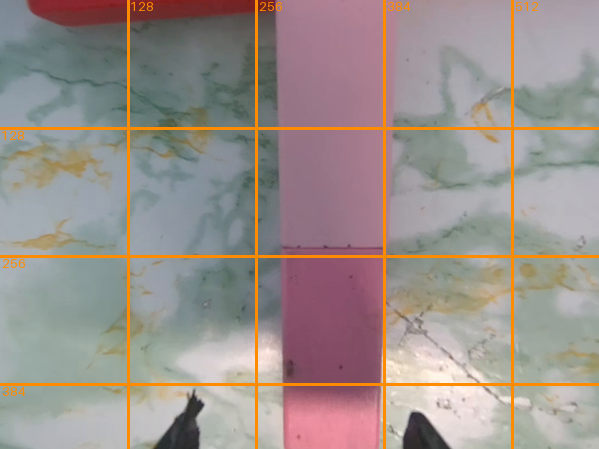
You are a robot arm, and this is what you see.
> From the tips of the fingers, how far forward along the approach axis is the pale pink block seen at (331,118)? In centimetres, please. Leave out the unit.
3
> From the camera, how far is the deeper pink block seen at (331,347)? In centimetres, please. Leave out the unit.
11
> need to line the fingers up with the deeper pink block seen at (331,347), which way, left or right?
right
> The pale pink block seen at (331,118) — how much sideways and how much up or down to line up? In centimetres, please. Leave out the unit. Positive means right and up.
[+1, +7]
